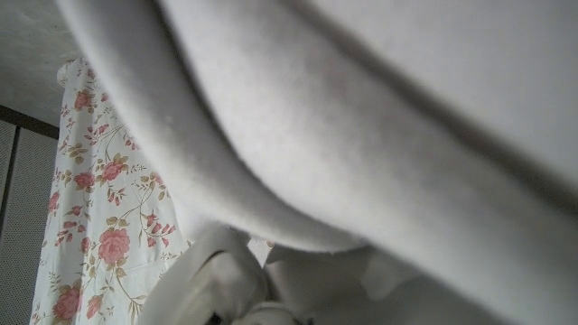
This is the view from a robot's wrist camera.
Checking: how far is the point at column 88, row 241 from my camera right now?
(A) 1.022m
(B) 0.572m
(B)
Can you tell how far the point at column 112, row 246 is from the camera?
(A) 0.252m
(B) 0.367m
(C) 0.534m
(C)
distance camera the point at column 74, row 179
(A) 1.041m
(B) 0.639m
(B)
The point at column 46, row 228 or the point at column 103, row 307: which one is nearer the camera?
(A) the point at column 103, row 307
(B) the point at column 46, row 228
(A)
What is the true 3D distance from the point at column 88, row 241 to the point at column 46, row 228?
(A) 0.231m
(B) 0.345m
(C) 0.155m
(C)
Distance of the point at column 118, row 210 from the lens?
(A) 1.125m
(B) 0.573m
(B)
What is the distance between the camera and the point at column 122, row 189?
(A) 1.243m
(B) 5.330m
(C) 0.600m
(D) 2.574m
(C)
